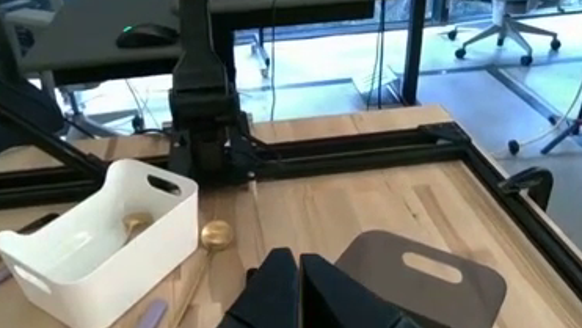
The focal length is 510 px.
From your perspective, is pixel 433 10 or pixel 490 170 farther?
pixel 433 10

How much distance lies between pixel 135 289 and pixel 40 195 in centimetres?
26.6

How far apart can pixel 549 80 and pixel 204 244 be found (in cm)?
311.3

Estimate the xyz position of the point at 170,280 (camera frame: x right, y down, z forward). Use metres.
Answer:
(-0.137, 0.132, 0.565)

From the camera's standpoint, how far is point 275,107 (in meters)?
2.88

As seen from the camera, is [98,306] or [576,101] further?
[576,101]

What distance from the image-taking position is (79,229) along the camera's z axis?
22.91 inches

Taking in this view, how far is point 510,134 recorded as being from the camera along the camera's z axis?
2.65 meters

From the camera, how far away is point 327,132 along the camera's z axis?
32.84 inches

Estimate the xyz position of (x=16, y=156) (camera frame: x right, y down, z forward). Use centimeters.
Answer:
(-44.3, -1.3, 79.0)

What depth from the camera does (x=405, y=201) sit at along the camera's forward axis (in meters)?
0.68

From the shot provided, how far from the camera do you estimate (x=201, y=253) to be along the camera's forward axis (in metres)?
0.60

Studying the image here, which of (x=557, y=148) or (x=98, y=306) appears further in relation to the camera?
(x=557, y=148)

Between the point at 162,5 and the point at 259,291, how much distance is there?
1345mm

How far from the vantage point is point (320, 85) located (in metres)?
3.12

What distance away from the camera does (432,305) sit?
50.8cm

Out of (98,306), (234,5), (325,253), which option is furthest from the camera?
(234,5)

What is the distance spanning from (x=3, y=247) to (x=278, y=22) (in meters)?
0.72

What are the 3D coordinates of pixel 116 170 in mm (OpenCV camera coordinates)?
(-218, 8, 624)

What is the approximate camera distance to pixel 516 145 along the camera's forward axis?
251.7 centimetres

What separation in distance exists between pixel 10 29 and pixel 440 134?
68.34 inches

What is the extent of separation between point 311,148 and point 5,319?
0.47 metres

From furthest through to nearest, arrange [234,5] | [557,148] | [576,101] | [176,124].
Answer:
[576,101], [557,148], [234,5], [176,124]
